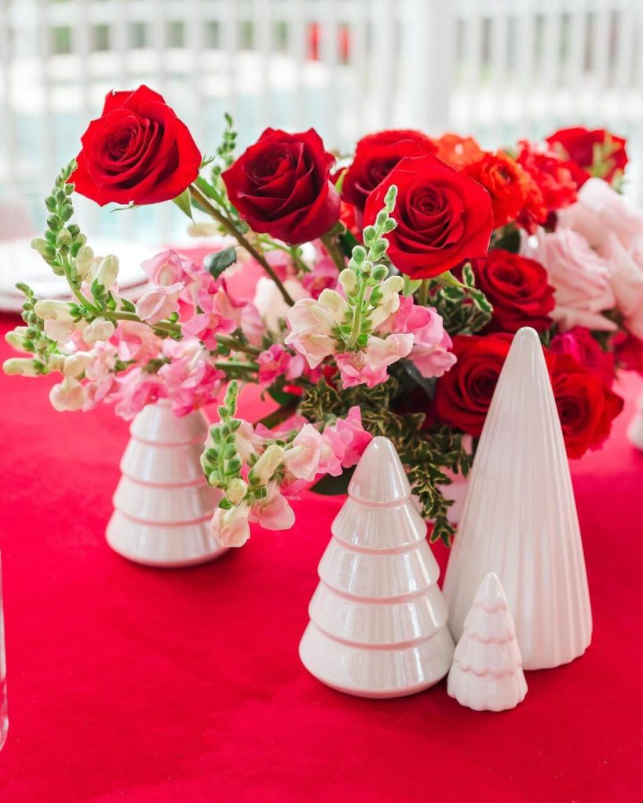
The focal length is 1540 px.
Report the depth value at the bright red rose seen at column 433, row 216. Round it. 82 centimeters.
how far away is point column 341, row 304 from the camera in this shot
Round it. 78 centimeters.
What's the straight distance from point column 555, row 676 over to the bright red rose seen at column 433, row 216? Round it. 26 centimeters.
